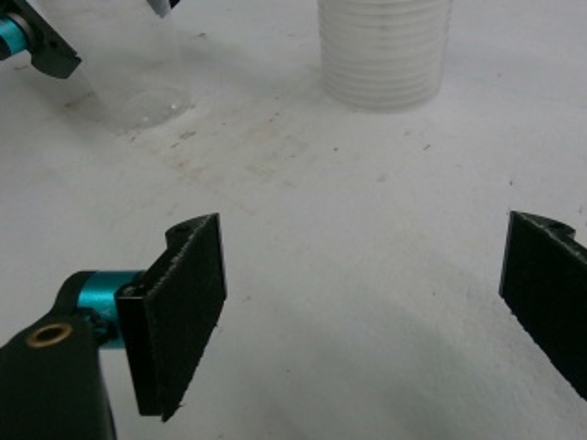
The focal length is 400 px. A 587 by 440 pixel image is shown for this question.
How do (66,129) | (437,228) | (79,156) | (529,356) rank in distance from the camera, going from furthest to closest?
(66,129), (79,156), (437,228), (529,356)

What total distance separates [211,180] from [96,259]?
0.06m

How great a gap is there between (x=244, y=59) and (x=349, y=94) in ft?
0.32

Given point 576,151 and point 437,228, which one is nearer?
point 437,228

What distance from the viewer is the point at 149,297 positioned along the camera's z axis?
0.07 m

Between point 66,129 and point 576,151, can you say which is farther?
point 66,129

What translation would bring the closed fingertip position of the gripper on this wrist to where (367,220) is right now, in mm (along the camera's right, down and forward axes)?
(13, -6, 46)

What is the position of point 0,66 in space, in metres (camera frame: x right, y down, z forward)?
(-0.225, -0.118, 0.322)

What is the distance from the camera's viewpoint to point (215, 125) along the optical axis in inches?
8.76

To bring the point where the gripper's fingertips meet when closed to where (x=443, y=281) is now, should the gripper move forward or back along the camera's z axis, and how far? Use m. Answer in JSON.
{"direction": "forward", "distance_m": 0.022}

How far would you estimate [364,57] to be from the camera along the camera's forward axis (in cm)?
19.8

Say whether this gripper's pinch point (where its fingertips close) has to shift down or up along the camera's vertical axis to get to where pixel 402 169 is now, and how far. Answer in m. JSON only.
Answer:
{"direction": "up", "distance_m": 0.029}

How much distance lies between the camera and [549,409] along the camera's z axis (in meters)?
0.10

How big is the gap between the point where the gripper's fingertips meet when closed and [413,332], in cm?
3.7

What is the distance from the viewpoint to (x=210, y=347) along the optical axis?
129 mm

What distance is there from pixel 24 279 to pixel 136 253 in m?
0.04

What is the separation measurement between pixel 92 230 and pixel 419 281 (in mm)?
136

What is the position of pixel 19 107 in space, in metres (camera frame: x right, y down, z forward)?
(-0.177, -0.073, 0.269)

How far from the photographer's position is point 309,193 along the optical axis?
17.3 cm

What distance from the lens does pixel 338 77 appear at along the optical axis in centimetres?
21.7

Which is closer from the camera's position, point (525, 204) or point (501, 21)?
point (525, 204)

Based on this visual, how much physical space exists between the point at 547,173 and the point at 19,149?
270 millimetres

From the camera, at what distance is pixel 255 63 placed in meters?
0.27

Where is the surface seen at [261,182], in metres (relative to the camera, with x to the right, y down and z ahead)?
(-0.014, -0.017, 0.183)

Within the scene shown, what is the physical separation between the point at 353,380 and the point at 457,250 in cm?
6.1

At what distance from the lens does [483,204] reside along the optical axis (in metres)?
0.15

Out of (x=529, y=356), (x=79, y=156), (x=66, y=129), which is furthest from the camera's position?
(x=66, y=129)
